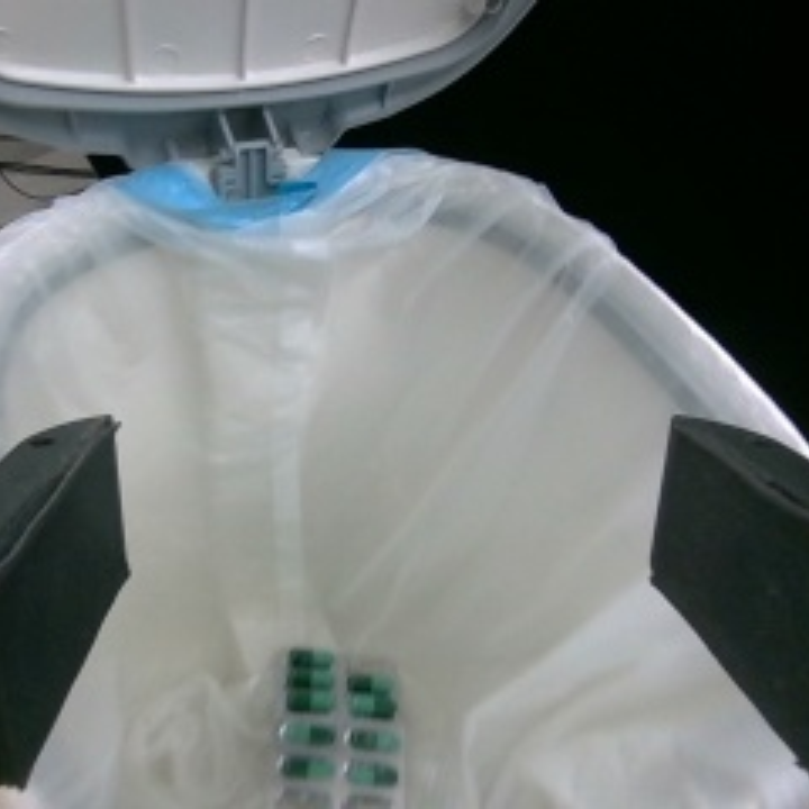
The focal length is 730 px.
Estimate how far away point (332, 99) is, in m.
0.235
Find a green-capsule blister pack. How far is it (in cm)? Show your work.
Position in the image: (338, 733)
Opposite edges: (274, 728), (402, 728)
Apparent size = 402 - 274 = 128 px
True size ≈ 5.5 cm
Distance = focal length × true size / apparent size = 730 × 5.5 / 128 = 31.4 cm
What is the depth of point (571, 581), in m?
0.231
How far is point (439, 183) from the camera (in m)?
0.238
